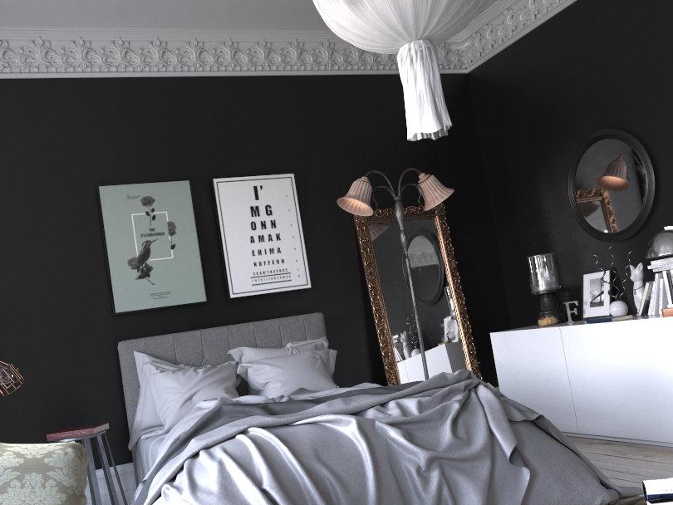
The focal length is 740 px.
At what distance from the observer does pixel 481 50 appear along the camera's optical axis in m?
7.39

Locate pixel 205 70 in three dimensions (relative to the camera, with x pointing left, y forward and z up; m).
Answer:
(1.16, 6.54, 1.62)

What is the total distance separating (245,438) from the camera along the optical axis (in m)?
3.66

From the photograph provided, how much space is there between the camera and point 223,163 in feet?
21.3

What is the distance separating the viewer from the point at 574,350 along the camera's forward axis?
5746 mm

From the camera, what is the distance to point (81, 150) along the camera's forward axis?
6.02 m

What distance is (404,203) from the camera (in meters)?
7.18

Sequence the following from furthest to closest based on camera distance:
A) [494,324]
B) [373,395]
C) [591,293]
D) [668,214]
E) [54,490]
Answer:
[494,324]
[591,293]
[668,214]
[373,395]
[54,490]

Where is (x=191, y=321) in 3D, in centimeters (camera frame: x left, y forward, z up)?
(122, 616, -59)

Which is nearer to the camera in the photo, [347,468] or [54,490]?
[54,490]

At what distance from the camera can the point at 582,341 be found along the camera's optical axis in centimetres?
566

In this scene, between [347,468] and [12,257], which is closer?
[347,468]

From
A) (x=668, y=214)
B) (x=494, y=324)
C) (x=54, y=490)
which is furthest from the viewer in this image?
(x=494, y=324)

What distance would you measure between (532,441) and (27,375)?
3.80 m

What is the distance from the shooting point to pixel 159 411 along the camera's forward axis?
17.6 feet

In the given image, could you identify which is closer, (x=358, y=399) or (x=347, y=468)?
(x=347, y=468)

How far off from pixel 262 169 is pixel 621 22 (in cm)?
315

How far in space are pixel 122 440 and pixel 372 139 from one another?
3.58 m

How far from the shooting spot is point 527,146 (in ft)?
23.0

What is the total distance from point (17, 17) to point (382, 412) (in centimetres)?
421

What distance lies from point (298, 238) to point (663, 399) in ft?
10.5

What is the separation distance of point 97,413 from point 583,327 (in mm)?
3829

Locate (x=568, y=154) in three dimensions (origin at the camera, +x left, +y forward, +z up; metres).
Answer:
(-2.02, 6.53, 0.85)
